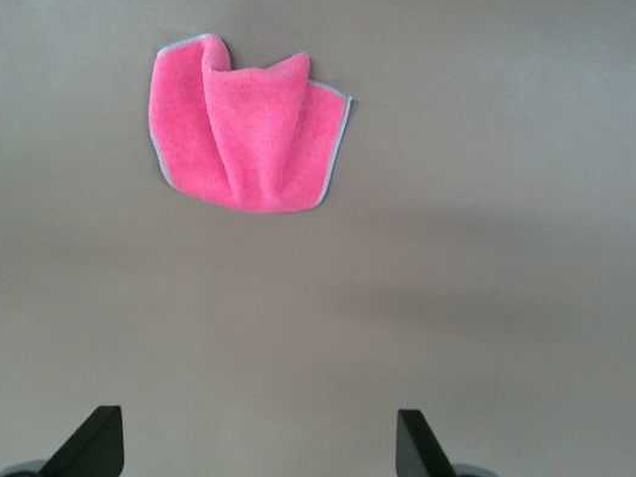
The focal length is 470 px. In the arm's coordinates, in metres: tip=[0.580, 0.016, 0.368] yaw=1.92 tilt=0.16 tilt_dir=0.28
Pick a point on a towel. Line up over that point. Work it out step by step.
Towel: at (250, 132)
Spot straight below the gripper: (285, 213)
Offset right in the image ≈ -0.031 m
Offset up in the image ≈ 0.089 m
Image right, in the arm's axes = (cos(yaw), sin(yaw)) = (cos(1.92), sin(1.92)) = (-0.342, 0.940)
Image up, in the arm's axes = (-sin(yaw), cos(yaw)) = (-0.940, -0.342)
Move = offset right · image right + offset up · image up = -0.031 · (-0.342, 0.940) + 0.089 · (-0.940, -0.342) = (-0.073, -0.060) m
Goal = tip + move = (0.580, 0.016) + (-0.073, -0.060) = (0.507, -0.044) m
Length of the move = √((-0.073)² + (-0.060)²) = 0.094 m
Lined up before the move (within 0.02 m)? 0.094 ≥ 0.02, so no
